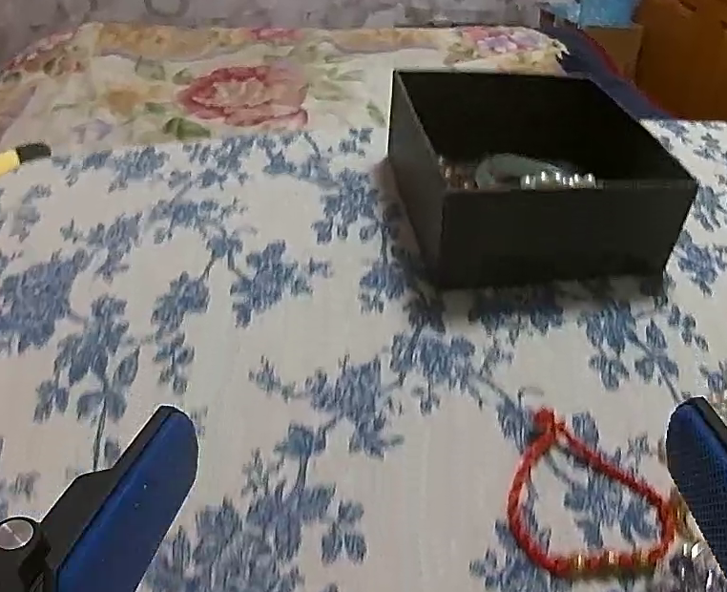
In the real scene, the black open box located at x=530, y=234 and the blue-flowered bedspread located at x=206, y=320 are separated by 145 mm, point to point.
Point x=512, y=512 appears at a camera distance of 183 mm.
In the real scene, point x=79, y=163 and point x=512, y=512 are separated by 318 mm, point to point.
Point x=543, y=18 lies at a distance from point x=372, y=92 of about 1217 mm.
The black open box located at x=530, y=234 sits 247 mm from the camera.
